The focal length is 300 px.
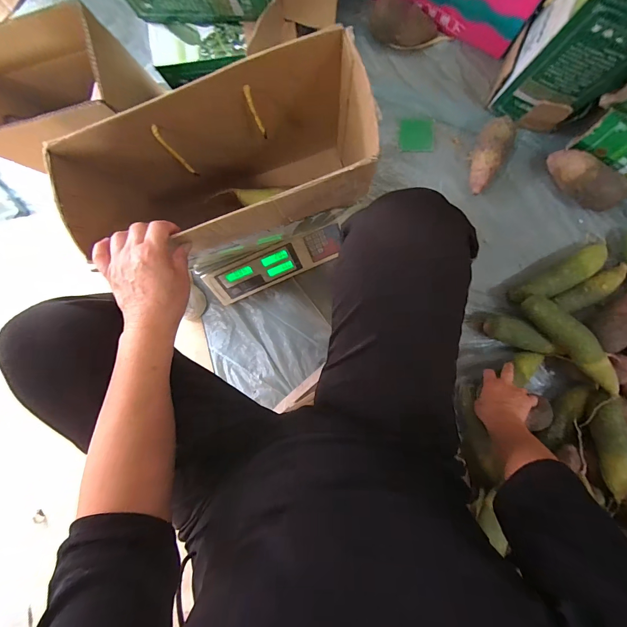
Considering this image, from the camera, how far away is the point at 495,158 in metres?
0.61

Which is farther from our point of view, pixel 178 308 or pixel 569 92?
pixel 569 92

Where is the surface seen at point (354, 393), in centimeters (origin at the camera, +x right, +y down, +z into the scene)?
(5.0, 9.8, 37.4)

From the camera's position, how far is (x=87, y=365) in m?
0.35

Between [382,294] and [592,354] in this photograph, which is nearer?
[382,294]

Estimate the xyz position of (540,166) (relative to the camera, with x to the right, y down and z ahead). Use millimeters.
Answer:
(486, -317, 657)

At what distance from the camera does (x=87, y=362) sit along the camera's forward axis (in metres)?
0.35

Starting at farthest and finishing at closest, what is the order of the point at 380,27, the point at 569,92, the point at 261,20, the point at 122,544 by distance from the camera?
the point at 380,27 > the point at 569,92 > the point at 261,20 > the point at 122,544

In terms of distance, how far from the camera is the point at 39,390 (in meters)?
0.31

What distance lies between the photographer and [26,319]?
30.5 cm

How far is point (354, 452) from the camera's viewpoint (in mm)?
346

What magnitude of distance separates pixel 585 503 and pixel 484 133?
62.4 centimetres

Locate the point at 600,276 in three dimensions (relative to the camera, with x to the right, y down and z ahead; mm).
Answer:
(582, -75, 623)

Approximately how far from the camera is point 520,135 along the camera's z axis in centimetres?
64.5

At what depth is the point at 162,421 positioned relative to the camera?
0.30 metres

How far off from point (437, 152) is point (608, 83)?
0.882 feet

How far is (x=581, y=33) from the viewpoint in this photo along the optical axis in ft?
1.42

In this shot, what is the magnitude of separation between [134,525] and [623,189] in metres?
0.89

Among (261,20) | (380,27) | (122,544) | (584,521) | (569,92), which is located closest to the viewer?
(122,544)

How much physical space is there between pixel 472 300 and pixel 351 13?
66.4 centimetres

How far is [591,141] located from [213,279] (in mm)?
788

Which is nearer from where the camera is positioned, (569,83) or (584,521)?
(584,521)

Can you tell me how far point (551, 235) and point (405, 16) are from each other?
0.54m
